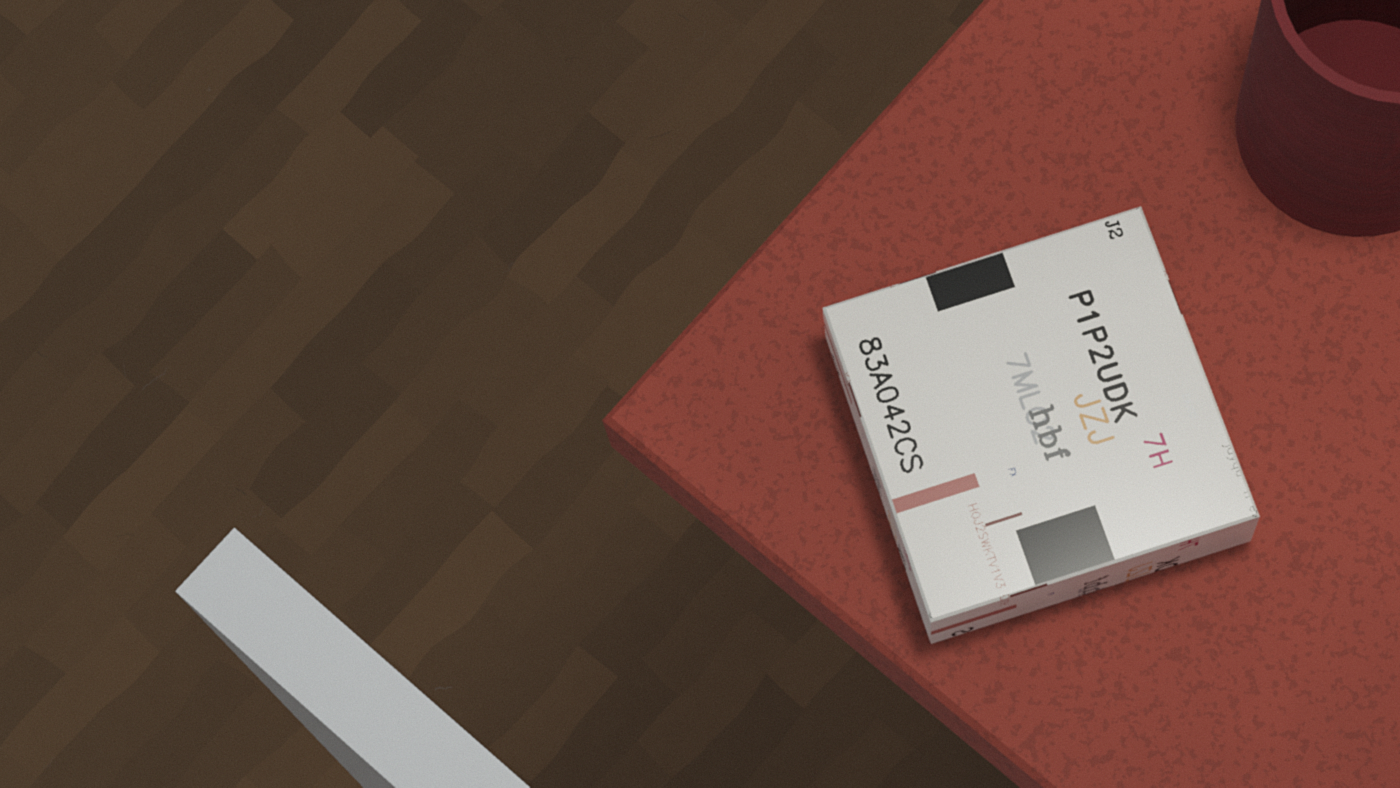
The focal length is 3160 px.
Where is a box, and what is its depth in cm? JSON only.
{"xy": [1038, 424], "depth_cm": 84.5}
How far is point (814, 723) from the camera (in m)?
1.525
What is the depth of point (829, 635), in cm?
153.7
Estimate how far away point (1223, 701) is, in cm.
84.6
